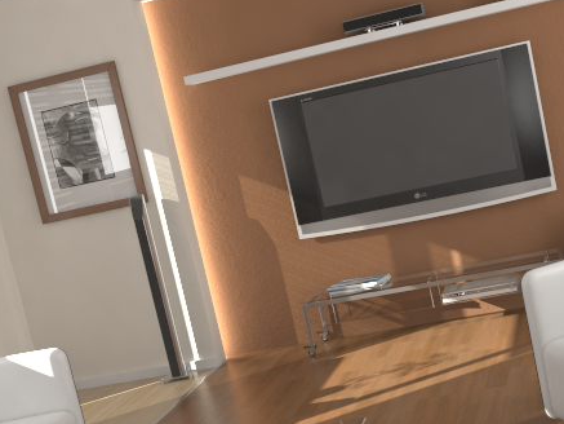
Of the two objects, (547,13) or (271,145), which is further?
(271,145)

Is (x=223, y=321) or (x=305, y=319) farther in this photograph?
(x=223, y=321)

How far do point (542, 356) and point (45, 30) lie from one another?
4.07 meters

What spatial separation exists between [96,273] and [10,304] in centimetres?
59

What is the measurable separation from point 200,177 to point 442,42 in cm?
173

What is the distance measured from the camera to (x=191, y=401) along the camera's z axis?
6.43 metres

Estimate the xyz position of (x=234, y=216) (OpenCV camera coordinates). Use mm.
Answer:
(-304, 32, 7338)

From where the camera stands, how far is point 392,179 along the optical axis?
6961 millimetres

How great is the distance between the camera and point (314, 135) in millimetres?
7044

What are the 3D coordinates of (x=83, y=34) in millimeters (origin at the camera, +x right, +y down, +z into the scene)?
(-1217, -1081, 7149)

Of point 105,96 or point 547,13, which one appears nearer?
point 547,13

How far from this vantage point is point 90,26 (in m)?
7.13

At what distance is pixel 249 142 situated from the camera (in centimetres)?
725

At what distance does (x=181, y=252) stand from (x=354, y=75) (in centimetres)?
153

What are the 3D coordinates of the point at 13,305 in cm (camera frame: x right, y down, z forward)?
(-173, 61, 740)

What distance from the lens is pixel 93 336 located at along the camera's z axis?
7418 millimetres

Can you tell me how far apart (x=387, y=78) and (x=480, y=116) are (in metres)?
0.60

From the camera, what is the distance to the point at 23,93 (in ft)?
23.9

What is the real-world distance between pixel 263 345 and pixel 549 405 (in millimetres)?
3168

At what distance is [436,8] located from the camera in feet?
22.5

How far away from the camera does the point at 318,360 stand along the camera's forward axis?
676cm
